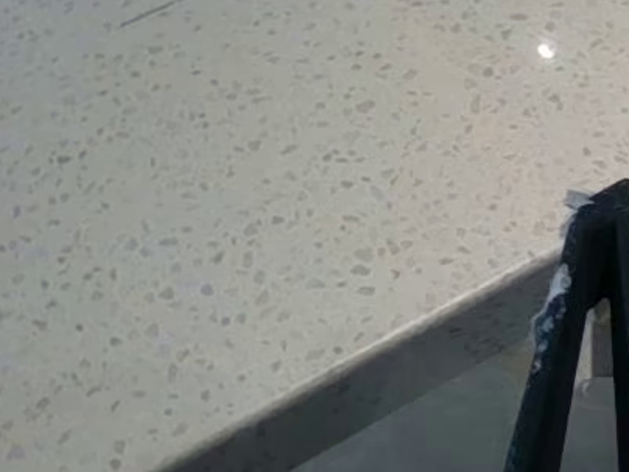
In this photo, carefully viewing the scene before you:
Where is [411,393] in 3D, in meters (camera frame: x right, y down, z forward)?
(0.029, 0.046, 0.295)

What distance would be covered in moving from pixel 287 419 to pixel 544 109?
12.1 centimetres

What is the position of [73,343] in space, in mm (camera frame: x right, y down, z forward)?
(-61, 29, 289)

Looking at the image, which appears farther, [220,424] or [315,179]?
[315,179]

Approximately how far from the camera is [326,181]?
11.96 inches

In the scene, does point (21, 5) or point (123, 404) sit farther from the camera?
point (21, 5)

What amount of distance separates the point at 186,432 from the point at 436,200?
0.094 metres

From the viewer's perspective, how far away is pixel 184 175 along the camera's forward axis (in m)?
0.314

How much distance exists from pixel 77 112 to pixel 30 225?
0.136 ft

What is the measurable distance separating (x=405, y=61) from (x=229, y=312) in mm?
100

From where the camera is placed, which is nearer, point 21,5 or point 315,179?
point 315,179

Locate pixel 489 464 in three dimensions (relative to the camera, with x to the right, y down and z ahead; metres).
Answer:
(0.200, 0.261, 1.123)

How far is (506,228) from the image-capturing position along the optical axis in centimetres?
28.3

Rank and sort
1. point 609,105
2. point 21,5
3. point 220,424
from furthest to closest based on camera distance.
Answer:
point 21,5 > point 609,105 > point 220,424

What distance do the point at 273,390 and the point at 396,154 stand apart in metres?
0.082

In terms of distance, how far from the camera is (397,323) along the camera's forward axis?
273mm

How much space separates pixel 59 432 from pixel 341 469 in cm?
91.7

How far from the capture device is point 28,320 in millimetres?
296

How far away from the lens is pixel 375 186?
0.983 ft

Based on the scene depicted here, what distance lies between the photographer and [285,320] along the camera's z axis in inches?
11.04

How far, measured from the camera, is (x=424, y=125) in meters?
0.309

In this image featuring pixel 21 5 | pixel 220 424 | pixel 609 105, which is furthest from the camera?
pixel 21 5

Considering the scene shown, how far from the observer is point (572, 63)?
1.027 feet
